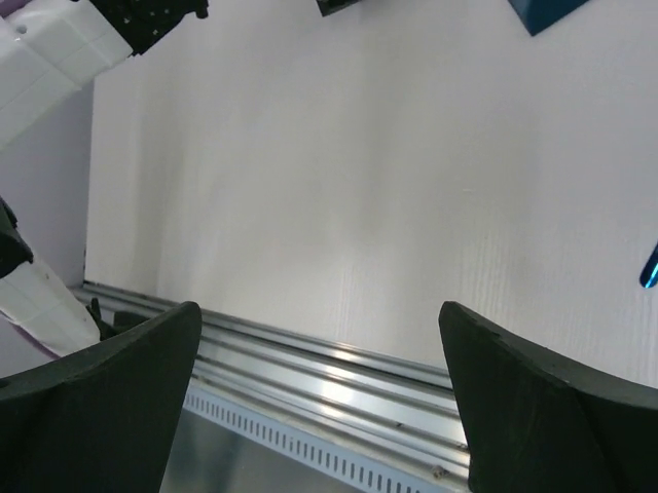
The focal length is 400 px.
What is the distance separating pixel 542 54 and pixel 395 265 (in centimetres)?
23.1

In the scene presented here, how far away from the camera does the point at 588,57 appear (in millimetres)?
325

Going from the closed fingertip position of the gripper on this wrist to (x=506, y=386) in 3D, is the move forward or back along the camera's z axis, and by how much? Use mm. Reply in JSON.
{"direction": "back", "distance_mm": 54}

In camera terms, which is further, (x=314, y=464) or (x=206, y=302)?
(x=206, y=302)

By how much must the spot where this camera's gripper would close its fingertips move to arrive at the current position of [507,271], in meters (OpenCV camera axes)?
(0.165, -0.001, 0.213)

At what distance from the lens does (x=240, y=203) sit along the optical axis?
0.54 m

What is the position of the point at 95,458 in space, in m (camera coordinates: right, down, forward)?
(-0.047, 0.042, 0.080)

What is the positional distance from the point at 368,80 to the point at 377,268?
203mm

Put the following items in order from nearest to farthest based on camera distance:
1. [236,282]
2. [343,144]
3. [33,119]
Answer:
[33,119] → [343,144] → [236,282]

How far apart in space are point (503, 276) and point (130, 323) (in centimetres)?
59.2

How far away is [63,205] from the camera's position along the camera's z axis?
80.1 centimetres

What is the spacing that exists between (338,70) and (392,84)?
7.1 cm

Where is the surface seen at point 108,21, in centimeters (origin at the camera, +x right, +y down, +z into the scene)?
(-15.2, -15.8, 27.5)

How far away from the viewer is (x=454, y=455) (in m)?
0.39

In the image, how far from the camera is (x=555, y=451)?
0.07 meters

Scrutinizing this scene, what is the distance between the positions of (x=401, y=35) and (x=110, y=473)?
440mm

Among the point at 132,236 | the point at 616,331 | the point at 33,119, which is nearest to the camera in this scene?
the point at 33,119

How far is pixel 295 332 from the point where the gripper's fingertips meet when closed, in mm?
357

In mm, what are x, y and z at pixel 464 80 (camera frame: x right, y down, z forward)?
(128, -161, 379)

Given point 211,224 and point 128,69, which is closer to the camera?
point 211,224

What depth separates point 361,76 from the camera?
43.7 cm

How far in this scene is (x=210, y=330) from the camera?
578 mm

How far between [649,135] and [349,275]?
0.29 m

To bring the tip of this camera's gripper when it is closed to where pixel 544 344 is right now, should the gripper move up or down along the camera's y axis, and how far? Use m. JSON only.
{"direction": "down", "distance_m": 0.062}

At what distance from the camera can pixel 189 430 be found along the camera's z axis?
603 mm

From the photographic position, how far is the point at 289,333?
0.50 metres

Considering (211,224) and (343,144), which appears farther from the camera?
(211,224)
